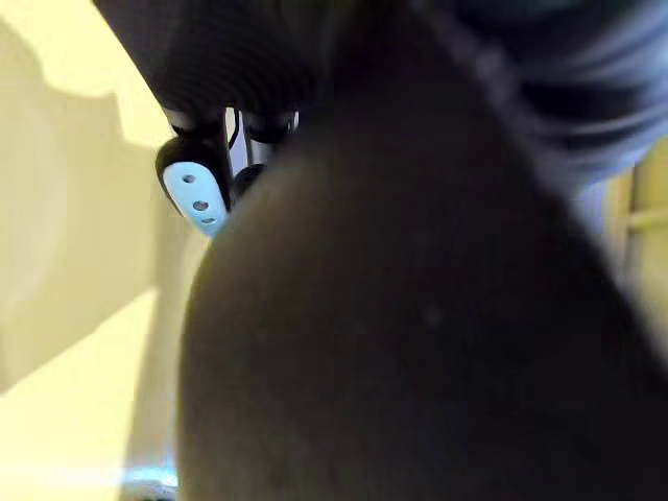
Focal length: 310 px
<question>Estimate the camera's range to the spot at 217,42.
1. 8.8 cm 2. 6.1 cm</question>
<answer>2</answer>
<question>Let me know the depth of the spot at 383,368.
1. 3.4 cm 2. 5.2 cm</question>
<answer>2</answer>
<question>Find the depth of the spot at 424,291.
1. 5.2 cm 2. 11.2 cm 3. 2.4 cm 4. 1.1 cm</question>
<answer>1</answer>
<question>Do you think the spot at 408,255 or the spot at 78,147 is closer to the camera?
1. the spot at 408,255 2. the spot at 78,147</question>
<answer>1</answer>
